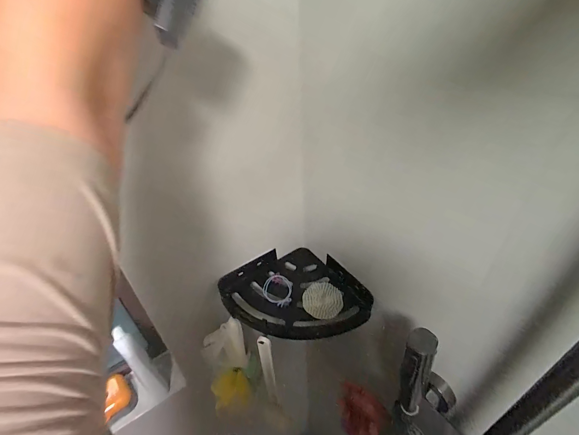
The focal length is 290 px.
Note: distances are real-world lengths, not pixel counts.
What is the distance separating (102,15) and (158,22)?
5.0cm

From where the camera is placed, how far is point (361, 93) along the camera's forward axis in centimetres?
39.1

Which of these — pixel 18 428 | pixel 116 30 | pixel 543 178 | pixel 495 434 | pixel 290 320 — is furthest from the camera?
pixel 290 320

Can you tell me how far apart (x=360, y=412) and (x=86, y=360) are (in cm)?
51.1

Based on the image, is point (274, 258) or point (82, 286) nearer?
point (82, 286)

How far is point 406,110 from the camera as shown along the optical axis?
0.354 metres

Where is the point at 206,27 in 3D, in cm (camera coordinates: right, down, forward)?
(-10.3, -23.7, 36.6)

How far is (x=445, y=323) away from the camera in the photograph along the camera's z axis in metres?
0.402

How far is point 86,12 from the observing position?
0.184 m

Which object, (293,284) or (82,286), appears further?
(293,284)

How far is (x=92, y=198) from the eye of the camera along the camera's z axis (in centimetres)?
17.9

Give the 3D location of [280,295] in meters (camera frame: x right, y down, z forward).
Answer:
(-0.017, 0.151, 0.571)

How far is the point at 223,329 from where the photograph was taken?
54.8cm

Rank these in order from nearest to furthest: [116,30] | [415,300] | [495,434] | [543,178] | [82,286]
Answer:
[82,286], [116,30], [543,178], [495,434], [415,300]

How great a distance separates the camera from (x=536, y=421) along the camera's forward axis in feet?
0.921

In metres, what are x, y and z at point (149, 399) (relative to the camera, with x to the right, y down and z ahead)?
(-0.314, 0.406, 0.657)

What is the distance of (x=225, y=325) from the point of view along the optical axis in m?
0.552

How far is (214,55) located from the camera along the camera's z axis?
39.5 centimetres

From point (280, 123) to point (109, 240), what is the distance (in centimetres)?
35.4

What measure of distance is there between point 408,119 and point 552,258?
202 mm

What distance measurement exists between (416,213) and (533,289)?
5.58 inches

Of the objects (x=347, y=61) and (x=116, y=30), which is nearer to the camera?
(x=116, y=30)

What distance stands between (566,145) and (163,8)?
1.113 ft
